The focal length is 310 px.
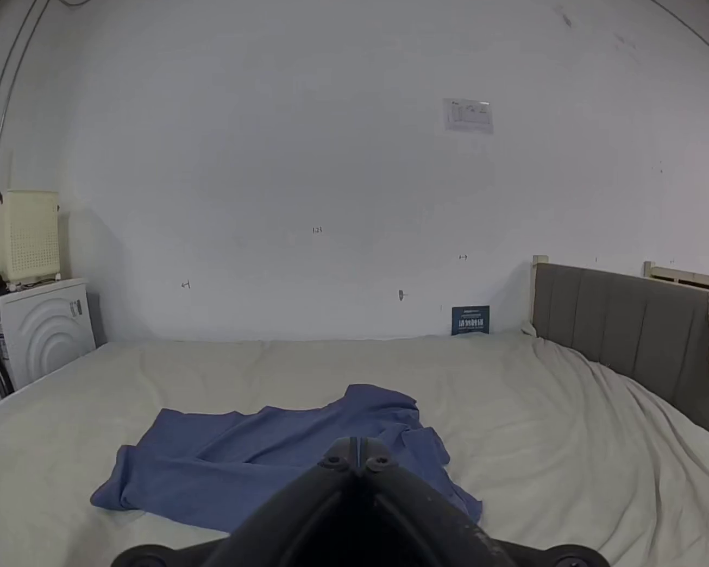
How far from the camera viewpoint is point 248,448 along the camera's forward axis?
522 mm

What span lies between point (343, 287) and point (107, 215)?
4.374 feet

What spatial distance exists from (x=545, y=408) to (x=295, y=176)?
1204 millimetres

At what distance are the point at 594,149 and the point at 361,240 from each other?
1.292 meters

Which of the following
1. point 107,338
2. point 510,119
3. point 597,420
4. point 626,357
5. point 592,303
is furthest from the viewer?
point 107,338

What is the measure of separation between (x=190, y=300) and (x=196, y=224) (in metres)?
0.351

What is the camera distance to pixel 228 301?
1308 mm

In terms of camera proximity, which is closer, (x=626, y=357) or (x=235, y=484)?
(x=235, y=484)

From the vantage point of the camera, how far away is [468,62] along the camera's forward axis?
1150 mm

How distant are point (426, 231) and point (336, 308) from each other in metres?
0.496

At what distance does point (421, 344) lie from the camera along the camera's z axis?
3.727ft

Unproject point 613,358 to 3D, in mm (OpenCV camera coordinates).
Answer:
(717, 194, 638)

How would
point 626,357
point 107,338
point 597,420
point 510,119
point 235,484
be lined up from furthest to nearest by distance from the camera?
1. point 107,338
2. point 510,119
3. point 626,357
4. point 597,420
5. point 235,484

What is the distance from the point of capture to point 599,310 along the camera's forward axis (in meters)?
0.726

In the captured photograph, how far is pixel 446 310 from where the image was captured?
128.1 cm

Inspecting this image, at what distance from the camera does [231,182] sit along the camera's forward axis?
1.252 m

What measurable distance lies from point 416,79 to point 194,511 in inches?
62.81

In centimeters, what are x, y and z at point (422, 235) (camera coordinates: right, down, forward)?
(28.0, -19.9, 125.3)

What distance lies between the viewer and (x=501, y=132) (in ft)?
3.895

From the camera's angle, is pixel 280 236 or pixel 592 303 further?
pixel 280 236

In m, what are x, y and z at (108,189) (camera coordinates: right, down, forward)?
(-1.313, -0.527, 1.270)

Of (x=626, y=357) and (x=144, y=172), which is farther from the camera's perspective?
(x=144, y=172)

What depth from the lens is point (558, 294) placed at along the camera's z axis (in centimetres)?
96.4
